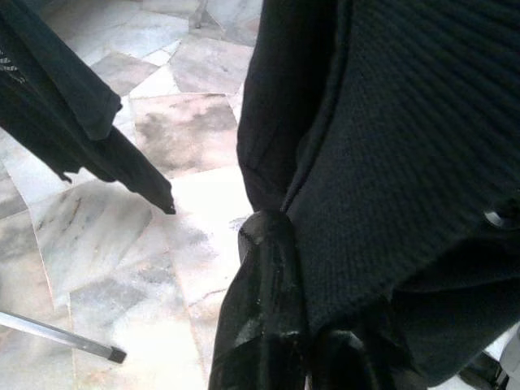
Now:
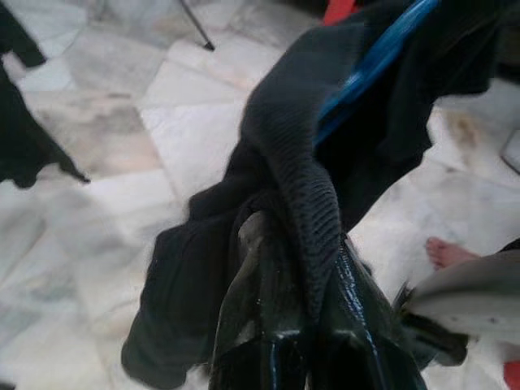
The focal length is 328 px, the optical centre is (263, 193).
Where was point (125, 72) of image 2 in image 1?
[220, 73]
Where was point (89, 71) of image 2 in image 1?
[189, 75]
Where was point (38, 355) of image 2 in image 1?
[144, 329]
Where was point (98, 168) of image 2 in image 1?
[194, 163]
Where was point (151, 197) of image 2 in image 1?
[241, 191]
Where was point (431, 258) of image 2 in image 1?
out of view
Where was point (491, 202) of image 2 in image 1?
out of view
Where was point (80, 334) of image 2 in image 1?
[177, 315]
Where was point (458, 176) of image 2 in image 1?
out of view
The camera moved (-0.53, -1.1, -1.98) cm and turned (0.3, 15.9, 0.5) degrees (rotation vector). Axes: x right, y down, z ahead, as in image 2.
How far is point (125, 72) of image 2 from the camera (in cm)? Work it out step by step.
Match in image 1: (220, 73)
Lens distortion: small
With the camera's turn undone = (220, 73) rotated by (-0.3, -15.9, -0.5) degrees = (120, 66)
Disparity in y = 66 - 72 = -6 px, too small to triangulate
Depth ≈ 106.0 cm
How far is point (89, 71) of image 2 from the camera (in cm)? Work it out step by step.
Match in image 1: (189, 75)
Lens distortion: small
With the camera's turn undone = (189, 75) rotated by (-0.3, -15.9, -0.5) degrees = (83, 65)
Disparity in x = 83 - 89 = -6 px, too small to triangulate
Depth ≈ 104.4 cm
